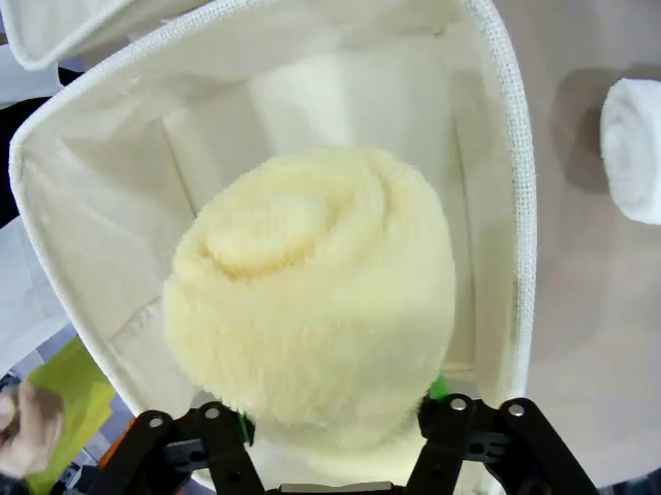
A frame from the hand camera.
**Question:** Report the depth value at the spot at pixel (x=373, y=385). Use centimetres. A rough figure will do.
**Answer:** The spot at pixel (x=373, y=385) is at a depth of 9 centimetres.

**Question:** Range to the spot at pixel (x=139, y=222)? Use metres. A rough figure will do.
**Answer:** Along the camera's viewing axis, the spot at pixel (x=139, y=222) is 0.22 metres out.

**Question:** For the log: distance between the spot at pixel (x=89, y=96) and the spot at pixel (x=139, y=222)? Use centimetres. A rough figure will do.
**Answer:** A straight line from the spot at pixel (x=89, y=96) to the spot at pixel (x=139, y=222) would be 11 centimetres long.

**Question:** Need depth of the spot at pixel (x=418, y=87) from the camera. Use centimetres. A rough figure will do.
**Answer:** Along the camera's viewing axis, the spot at pixel (x=418, y=87) is 21 centimetres out.

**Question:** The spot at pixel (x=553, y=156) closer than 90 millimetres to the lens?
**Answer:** nope

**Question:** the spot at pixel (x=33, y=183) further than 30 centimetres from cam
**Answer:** nope

